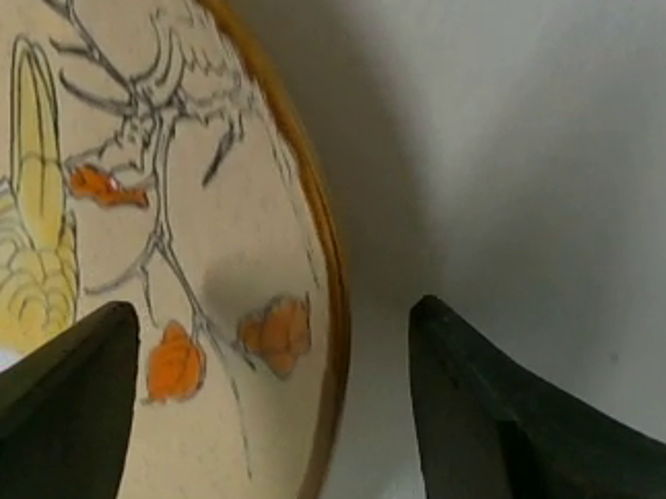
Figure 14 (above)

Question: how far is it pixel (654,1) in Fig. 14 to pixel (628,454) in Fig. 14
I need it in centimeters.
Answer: 7.0 cm

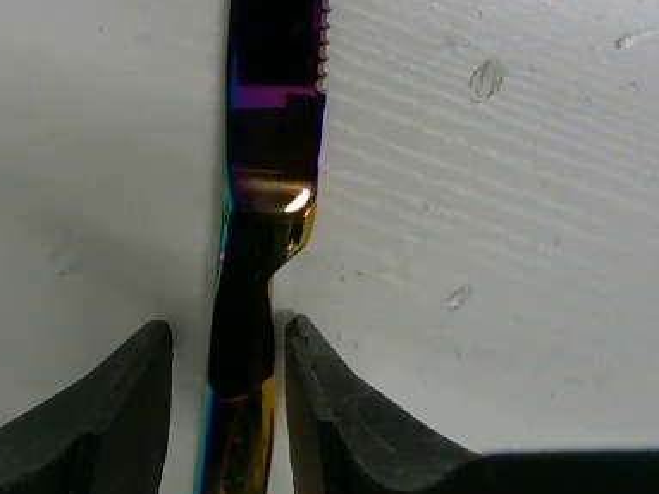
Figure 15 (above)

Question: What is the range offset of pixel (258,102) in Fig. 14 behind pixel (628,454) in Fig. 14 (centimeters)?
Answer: 4.8 cm

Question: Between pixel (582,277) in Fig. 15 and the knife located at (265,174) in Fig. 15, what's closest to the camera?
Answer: The knife located at (265,174) in Fig. 15

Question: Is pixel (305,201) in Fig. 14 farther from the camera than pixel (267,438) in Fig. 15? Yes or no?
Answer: No

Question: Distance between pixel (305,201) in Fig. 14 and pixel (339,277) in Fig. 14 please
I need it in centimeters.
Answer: 1.5 cm

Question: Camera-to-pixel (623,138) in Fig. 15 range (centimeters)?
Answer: 14.2 cm

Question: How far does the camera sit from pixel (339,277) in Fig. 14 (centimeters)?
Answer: 13.7 cm

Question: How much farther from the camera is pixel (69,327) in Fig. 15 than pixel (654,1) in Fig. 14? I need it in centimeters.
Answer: 3.0 cm

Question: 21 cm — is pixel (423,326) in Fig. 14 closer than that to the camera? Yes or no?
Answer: Yes

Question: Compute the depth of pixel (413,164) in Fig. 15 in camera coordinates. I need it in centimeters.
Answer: 14.1 cm

